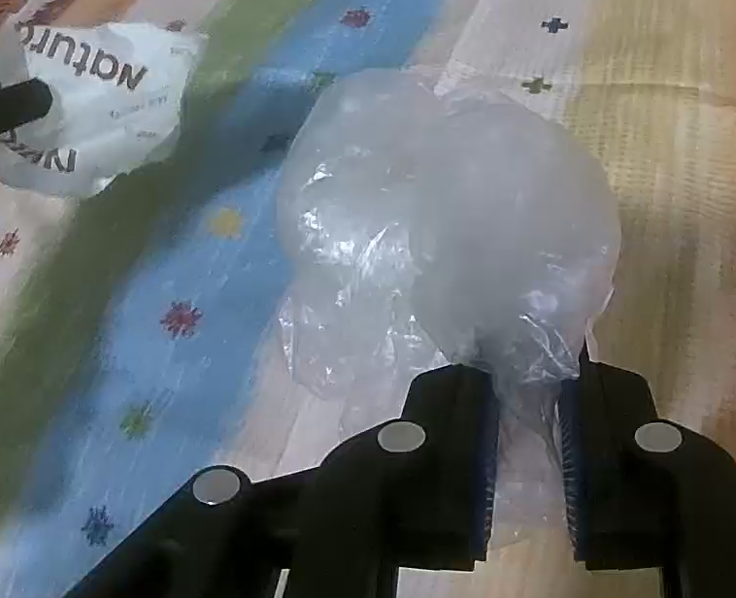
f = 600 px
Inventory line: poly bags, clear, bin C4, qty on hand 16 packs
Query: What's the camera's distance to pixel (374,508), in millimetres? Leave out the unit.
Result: 72
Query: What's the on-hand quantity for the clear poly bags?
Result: The on-hand quantity is 16 packs.
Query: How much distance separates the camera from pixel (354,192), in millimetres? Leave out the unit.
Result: 149
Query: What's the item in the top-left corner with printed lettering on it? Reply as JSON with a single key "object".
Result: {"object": "white plastic wrapper or bag with brown lettering"}
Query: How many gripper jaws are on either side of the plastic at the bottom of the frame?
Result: There are two jaws, one on each side.
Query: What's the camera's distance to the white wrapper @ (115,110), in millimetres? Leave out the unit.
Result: 252
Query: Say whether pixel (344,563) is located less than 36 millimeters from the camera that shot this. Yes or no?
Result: No.
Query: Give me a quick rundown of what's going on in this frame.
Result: A black gripper has its two jaws around the gathered end of a puffed-up, translucent plastic bag. It's over a striped cloth in blue, green, white and yellow with small star-like and cross motifs. A white printed wrapper sits near the top-left, with a dark rounded tip over it.
